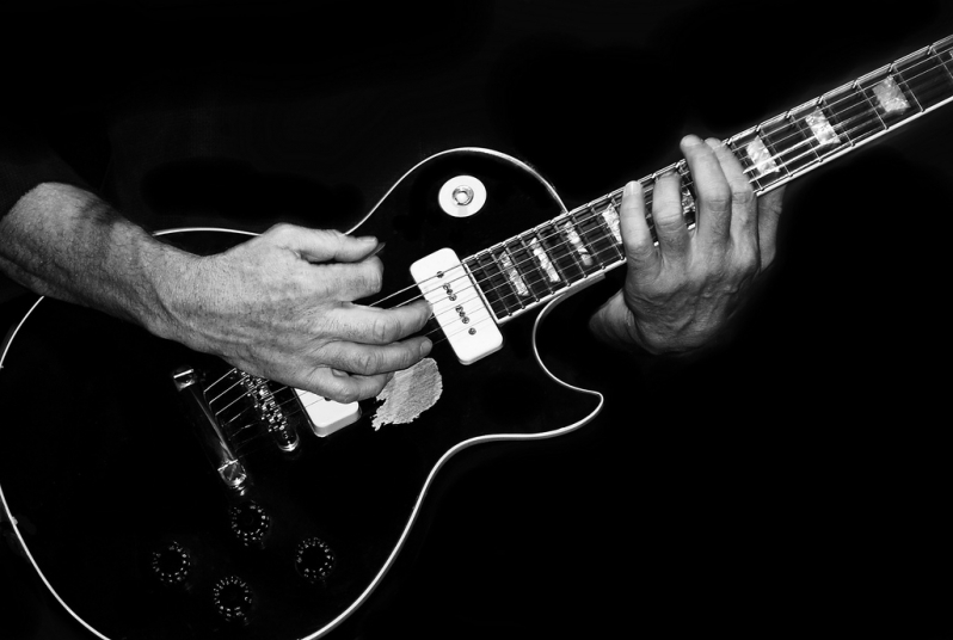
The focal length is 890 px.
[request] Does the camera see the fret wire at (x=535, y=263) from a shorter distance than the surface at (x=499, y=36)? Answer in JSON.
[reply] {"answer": true}
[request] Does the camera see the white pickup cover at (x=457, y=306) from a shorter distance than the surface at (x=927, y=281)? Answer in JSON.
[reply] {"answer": true}
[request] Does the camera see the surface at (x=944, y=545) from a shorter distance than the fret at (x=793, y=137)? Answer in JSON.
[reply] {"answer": false}
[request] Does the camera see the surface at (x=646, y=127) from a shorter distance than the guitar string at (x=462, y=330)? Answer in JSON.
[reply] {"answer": false}
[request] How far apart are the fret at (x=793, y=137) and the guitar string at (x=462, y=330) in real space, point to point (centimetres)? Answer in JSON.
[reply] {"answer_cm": 27.7}
